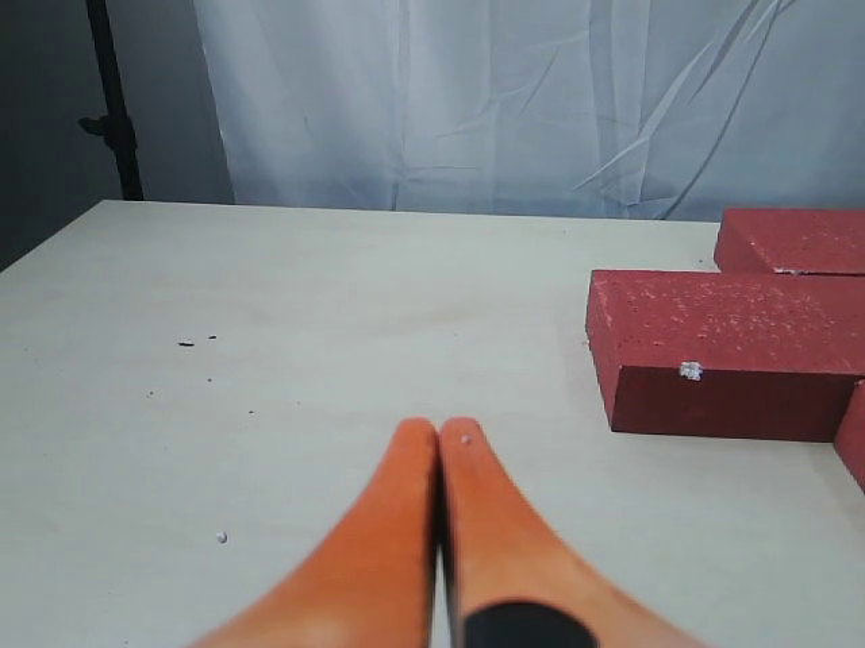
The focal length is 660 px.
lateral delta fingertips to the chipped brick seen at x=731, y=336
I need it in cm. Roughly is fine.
Right by 18 cm.
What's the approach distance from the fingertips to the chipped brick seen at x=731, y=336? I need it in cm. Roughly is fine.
27 cm.
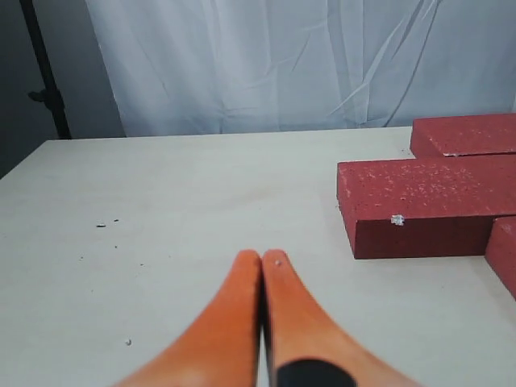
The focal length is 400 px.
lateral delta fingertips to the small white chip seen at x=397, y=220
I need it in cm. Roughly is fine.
Right by 13 cm.
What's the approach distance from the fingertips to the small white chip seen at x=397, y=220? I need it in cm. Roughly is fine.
24 cm.
